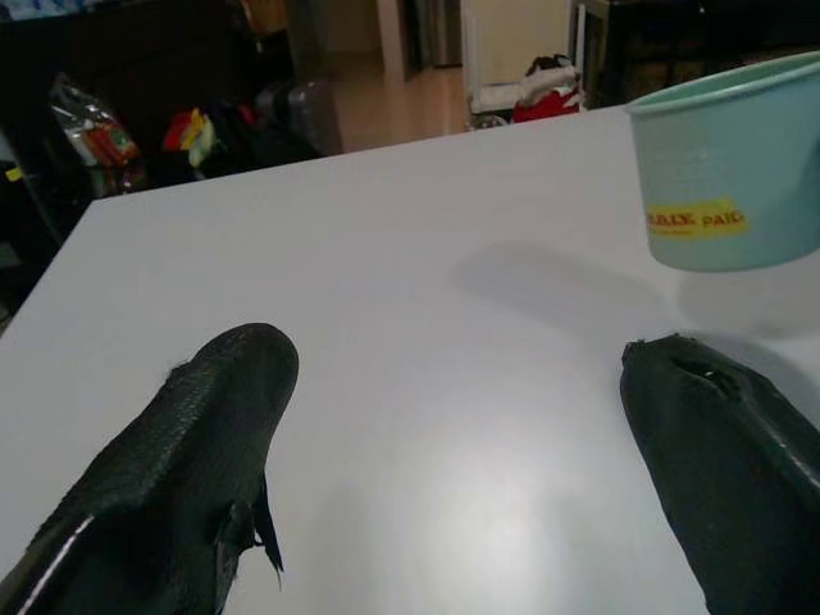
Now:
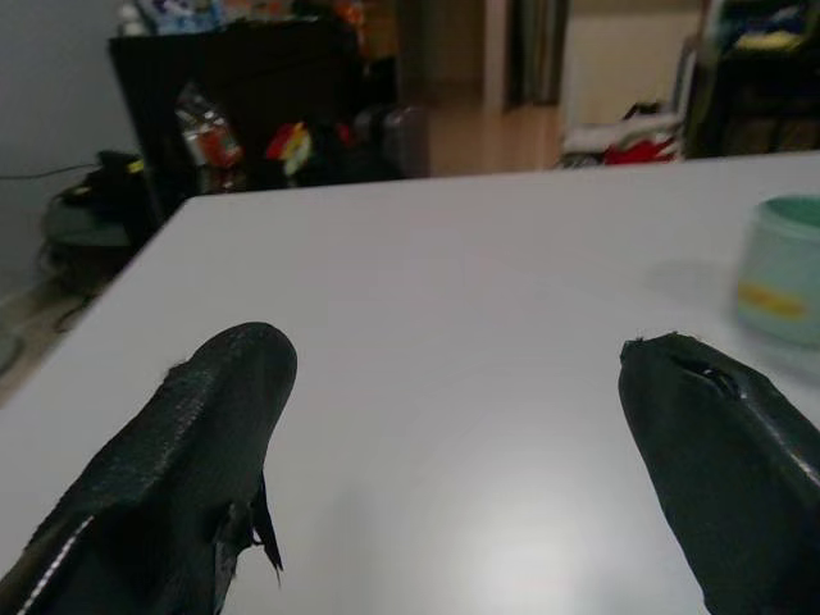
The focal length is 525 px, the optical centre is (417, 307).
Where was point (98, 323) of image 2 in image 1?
[3, 358]
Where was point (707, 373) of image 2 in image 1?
on the gripper
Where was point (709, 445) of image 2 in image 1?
on the gripper
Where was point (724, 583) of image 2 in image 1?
on the gripper
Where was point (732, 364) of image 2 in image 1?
on the gripper
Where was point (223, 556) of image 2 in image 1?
on the gripper
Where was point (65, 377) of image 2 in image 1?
out of view
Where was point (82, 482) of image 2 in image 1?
on the gripper
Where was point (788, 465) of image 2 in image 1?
on the gripper
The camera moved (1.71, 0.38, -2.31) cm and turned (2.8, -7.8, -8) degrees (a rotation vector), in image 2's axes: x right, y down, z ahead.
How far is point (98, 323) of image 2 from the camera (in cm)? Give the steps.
Match in image 1: (3, 358)
Lens distortion: small
Without the rotation = (3, 358) rotated by (-2.8, 7.8, 8) degrees = (103, 330)
Parallax in y = 330 - 323 = 7 px, too small to triangulate
Estimated depth ≈ 42.3 cm
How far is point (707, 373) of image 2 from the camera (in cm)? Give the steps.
Match in image 1: it moves with the camera, so can't triangulate
Estimated depth ≈ 7.7 cm
